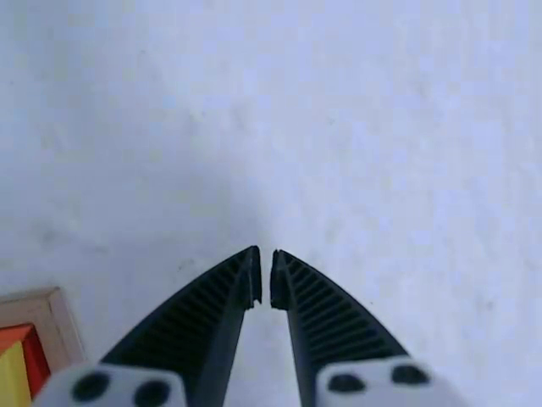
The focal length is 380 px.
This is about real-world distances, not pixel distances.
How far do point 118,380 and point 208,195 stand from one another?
0.073 m

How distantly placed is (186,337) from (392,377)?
46mm

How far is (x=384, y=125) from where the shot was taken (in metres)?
0.126

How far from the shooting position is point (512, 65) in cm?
11.9

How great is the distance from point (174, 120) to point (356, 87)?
0.204ft

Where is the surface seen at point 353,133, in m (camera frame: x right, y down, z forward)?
(0.025, -0.023, 0.128)

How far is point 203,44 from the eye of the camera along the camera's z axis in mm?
125

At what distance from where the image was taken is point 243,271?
0.114 metres

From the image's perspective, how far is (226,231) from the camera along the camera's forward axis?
13.8 centimetres

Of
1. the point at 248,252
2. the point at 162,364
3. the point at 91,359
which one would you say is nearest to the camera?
the point at 162,364

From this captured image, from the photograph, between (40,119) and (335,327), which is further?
(40,119)

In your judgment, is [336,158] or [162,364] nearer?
[162,364]

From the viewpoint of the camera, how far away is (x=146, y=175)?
0.136 metres

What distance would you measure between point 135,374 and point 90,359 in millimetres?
98

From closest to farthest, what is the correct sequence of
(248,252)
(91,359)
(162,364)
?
(162,364)
(248,252)
(91,359)

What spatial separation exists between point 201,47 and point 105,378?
0.326ft

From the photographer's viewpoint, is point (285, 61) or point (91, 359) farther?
point (91, 359)

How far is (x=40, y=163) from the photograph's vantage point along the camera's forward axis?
0.453 ft

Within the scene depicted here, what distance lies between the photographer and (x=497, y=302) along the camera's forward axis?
5.37 inches

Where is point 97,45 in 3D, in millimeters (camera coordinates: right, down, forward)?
(-61, -53, 128)

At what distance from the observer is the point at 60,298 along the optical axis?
0.148 meters

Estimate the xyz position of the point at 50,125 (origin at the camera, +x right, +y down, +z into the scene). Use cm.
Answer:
(-8.1, -2.8, 13.5)

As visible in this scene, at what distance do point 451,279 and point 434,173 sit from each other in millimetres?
39
